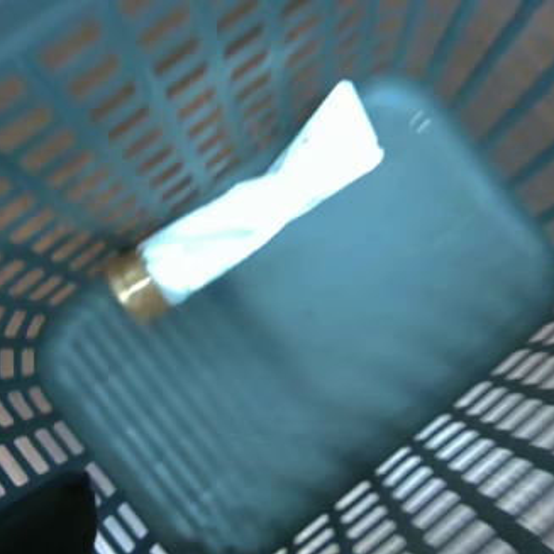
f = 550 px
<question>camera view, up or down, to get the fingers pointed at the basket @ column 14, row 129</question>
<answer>up</answer>
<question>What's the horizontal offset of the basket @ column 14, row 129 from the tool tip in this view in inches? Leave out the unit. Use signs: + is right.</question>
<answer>-5.0</answer>
